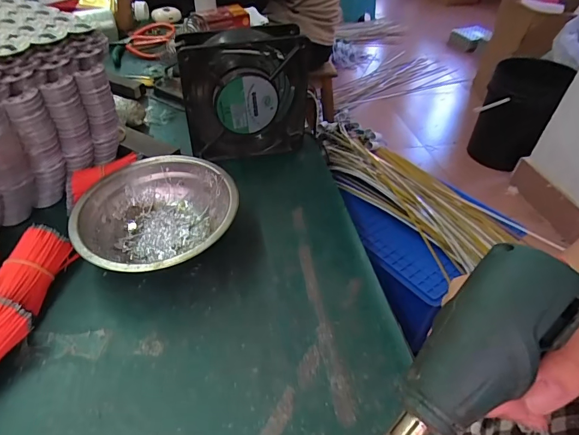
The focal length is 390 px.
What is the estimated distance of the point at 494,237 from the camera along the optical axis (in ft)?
3.31

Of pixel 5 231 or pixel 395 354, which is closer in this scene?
pixel 395 354

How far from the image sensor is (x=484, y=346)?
6.48 inches

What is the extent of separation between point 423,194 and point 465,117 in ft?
3.31

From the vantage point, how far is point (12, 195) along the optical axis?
0.31 meters

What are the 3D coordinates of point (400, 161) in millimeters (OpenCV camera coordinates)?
(331, -169, 1200)

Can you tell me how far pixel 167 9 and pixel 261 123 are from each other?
1.568 ft

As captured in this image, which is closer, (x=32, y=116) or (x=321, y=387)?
(x=321, y=387)

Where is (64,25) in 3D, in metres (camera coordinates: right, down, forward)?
(-0.183, -0.156, 0.298)

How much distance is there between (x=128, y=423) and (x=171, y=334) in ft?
0.20

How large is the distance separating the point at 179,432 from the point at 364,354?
0.409 feet

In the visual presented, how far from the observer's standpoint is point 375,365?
254 mm

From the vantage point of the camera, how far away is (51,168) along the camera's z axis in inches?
12.86

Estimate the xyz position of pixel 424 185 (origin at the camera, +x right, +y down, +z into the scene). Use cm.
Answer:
(37.1, -8.9, 111.2)

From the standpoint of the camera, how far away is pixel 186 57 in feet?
1.06

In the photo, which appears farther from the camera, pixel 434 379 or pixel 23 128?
pixel 23 128

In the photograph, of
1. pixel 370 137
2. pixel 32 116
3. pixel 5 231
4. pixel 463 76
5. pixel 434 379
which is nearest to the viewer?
pixel 434 379

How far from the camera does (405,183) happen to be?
1114 mm

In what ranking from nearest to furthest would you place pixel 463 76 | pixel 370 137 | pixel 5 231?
pixel 5 231
pixel 370 137
pixel 463 76

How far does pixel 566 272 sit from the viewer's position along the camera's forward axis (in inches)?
6.51

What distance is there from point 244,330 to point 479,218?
0.93 metres

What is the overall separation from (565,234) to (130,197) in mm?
1502

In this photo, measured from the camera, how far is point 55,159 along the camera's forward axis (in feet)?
1.07
